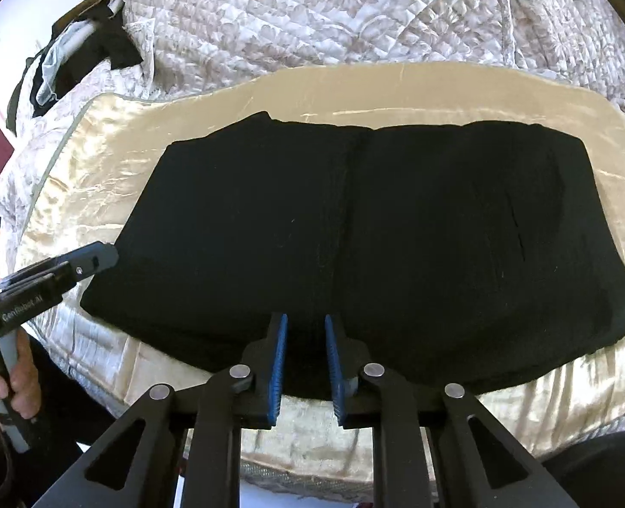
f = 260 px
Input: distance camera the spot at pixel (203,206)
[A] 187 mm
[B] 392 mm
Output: A
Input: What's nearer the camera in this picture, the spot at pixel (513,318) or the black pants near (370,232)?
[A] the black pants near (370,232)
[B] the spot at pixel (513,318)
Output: B
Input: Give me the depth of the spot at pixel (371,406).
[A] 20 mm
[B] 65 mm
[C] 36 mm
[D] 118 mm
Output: B
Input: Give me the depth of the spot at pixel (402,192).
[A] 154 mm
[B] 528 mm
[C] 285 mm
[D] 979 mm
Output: A
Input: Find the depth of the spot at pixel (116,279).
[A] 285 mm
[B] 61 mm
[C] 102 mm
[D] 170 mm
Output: D
